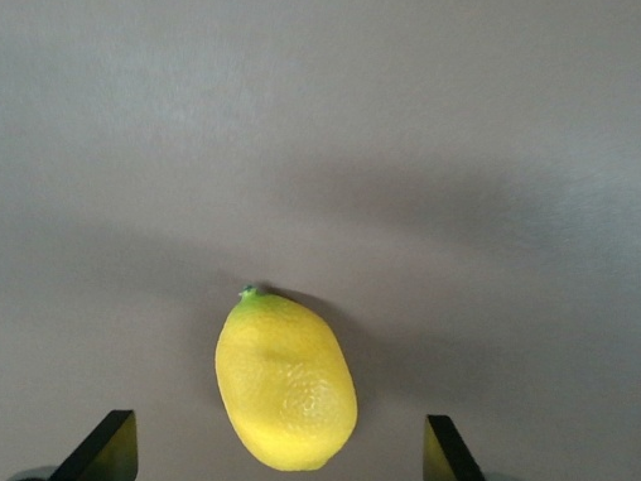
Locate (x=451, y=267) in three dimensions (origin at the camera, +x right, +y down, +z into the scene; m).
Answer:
(0.068, 0.014, 0.257)

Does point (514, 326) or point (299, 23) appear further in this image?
point (514, 326)

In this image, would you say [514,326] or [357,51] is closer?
[357,51]

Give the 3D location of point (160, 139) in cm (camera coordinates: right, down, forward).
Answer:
(-8.1, -5.1, 24.7)

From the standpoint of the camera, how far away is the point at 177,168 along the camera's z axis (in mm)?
249

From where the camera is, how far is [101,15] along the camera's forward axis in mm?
236

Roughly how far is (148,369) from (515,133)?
0.759ft

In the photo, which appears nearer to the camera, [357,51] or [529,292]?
[357,51]

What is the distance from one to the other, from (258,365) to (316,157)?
0.347 ft

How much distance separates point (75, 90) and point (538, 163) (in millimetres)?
235

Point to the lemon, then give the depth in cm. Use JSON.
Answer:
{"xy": [285, 383], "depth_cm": 21.0}

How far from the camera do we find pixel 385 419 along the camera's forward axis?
27.4cm

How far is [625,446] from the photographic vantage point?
27.6 centimetres

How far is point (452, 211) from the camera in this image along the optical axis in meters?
0.252

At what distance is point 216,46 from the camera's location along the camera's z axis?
0.781ft

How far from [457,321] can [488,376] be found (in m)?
0.038

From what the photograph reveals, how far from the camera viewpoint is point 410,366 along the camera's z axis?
10.55 inches

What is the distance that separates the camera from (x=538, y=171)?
9.75 inches
